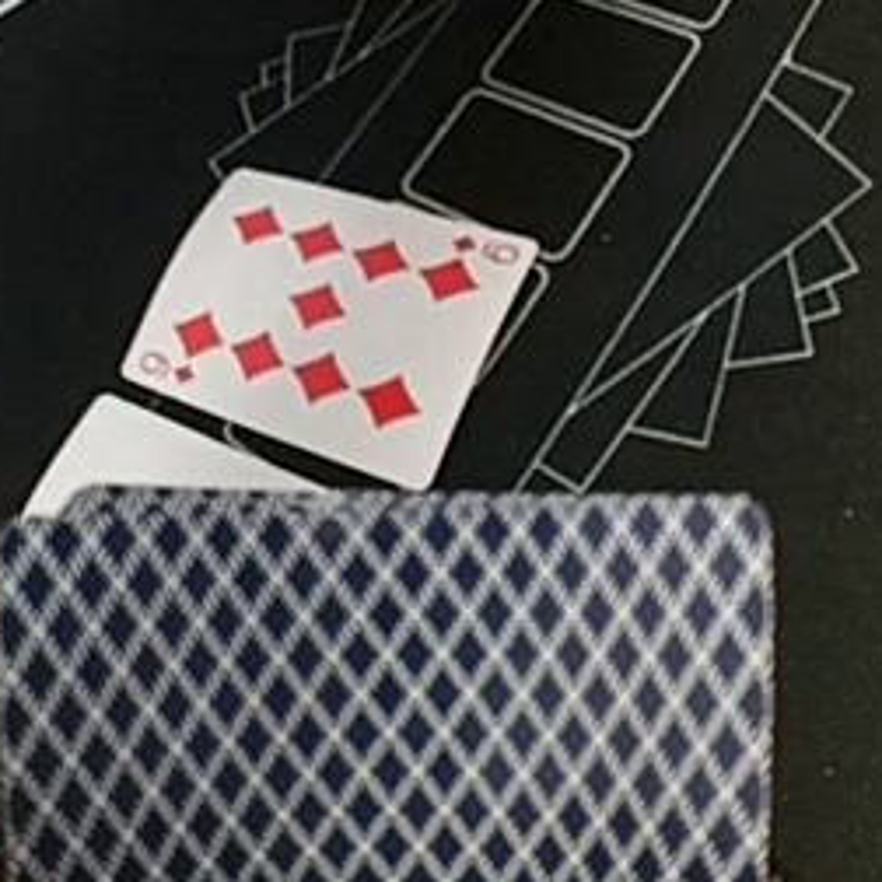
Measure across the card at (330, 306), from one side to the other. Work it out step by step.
Real span ≈ 6.1 cm
Edges: (278, 440), (373, 199)
Span in pixels = sqrt((373 - 278)^2 + (440 - 199)^2) = 259 px
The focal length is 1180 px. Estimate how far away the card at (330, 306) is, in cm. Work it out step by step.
Distance from the camera = focal length * real span / span in pixels = 1180 * 6.1 / 259 = 27.8 cm
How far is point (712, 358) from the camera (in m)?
0.231
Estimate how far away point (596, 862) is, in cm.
6.6
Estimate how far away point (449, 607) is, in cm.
6.9
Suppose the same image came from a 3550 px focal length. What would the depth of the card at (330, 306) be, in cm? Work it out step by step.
Distance from the camera = focal length * real span / span in pixels = 3550 * 6.1 / 259 = 83.6 cm
